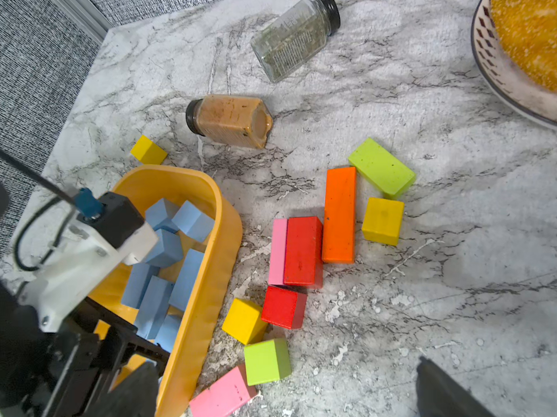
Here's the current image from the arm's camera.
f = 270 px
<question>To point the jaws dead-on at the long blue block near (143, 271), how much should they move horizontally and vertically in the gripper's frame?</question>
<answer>left 17.9 centimeters and down 10.3 centimeters</answer>
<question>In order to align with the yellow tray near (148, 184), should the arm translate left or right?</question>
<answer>left</answer>
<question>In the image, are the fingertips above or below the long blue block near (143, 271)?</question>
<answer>below</answer>
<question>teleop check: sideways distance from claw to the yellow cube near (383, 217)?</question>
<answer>right 8.1 centimeters</answer>
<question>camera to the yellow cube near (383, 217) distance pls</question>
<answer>about 23.0 centimeters</answer>
